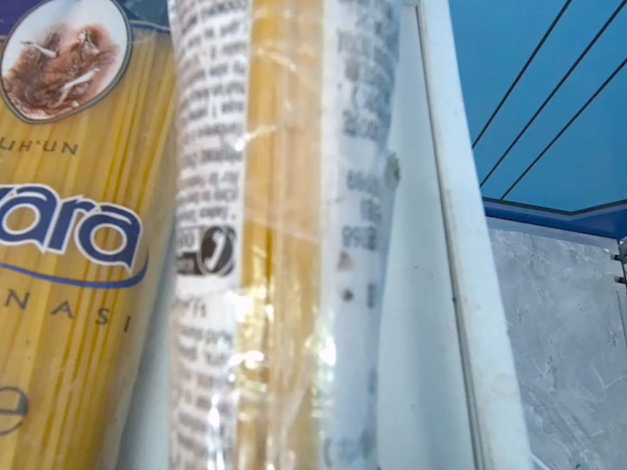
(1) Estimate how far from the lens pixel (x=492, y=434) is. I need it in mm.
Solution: 103
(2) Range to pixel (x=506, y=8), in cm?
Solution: 33.5
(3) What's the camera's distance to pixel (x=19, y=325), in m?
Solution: 0.095
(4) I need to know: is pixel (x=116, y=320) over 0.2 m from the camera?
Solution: nope
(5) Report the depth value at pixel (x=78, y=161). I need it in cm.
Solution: 11.6
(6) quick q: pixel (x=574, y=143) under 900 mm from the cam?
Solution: yep
